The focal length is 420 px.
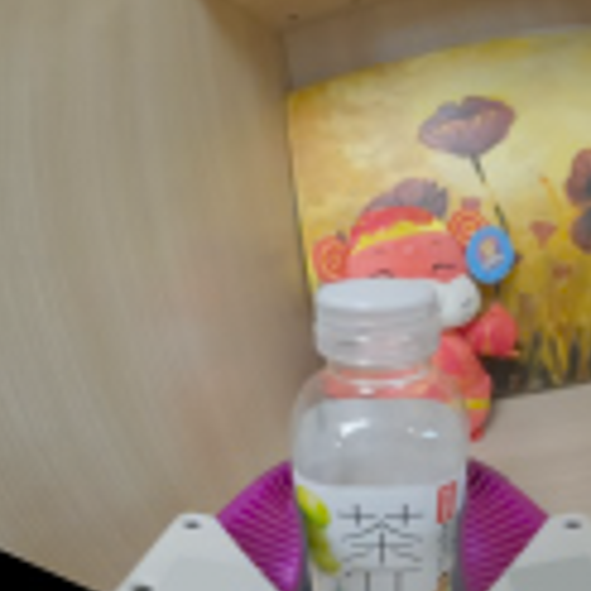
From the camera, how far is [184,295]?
0.290 m

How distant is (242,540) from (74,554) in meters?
0.135

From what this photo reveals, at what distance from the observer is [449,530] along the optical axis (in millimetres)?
102

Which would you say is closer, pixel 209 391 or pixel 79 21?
pixel 79 21

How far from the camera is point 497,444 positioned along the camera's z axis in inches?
12.91

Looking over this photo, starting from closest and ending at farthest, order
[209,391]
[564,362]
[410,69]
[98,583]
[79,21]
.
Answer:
[98,583]
[79,21]
[209,391]
[564,362]
[410,69]

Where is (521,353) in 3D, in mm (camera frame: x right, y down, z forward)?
(227, 60, 381)

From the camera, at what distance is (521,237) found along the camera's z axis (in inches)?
14.87

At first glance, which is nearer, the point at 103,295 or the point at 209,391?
the point at 103,295

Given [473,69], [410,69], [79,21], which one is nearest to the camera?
[79,21]

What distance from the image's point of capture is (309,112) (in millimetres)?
475

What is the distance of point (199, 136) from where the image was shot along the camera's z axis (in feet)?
1.067

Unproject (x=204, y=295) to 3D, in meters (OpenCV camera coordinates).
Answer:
(-0.069, 0.000, 0.310)

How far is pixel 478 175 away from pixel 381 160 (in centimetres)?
10.6

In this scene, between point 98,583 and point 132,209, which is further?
point 132,209

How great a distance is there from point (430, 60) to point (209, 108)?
0.856 feet

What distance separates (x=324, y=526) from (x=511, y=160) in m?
0.402

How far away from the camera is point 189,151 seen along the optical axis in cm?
31.1

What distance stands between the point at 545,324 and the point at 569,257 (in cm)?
7.4

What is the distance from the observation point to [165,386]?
10.08 inches

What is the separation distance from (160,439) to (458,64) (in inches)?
18.26

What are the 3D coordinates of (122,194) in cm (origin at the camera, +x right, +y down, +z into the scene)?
(-11.1, -6.2, 24.3)

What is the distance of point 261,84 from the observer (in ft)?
1.439
